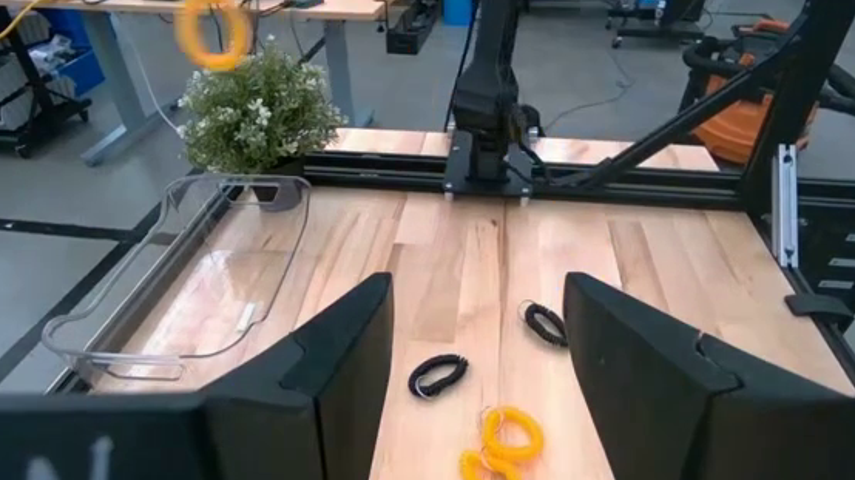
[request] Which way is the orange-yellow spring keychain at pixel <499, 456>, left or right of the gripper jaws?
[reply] right
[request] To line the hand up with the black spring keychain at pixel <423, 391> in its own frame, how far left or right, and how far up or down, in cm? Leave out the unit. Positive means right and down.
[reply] [-2, 26]
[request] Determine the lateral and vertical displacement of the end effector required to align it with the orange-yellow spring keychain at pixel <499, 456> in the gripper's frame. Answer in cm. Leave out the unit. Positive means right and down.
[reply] [4, 28]
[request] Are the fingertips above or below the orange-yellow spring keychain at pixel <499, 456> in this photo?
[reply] above
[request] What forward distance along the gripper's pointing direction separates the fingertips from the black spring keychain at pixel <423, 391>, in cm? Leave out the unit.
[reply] 28
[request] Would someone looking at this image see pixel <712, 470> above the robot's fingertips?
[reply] no
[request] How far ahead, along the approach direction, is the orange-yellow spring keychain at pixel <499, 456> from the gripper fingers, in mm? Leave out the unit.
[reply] 223
